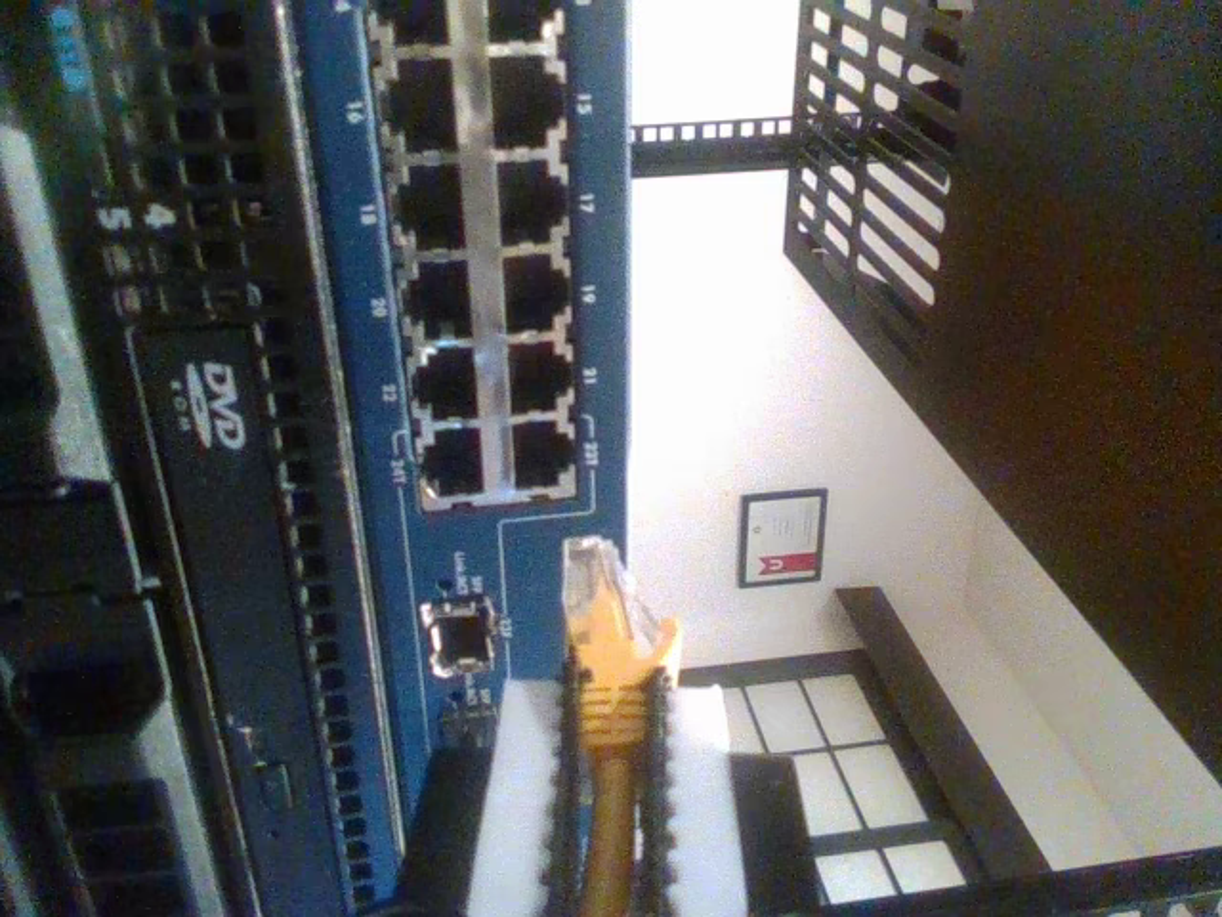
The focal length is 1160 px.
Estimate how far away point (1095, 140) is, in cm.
31.7
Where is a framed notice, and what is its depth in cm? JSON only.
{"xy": [783, 537], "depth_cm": 352.4}
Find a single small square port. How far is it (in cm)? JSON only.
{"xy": [461, 637], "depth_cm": 20.2}
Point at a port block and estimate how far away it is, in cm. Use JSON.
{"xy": [474, 251], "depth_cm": 16.9}
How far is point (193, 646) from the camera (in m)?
0.181
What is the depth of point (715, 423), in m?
3.201
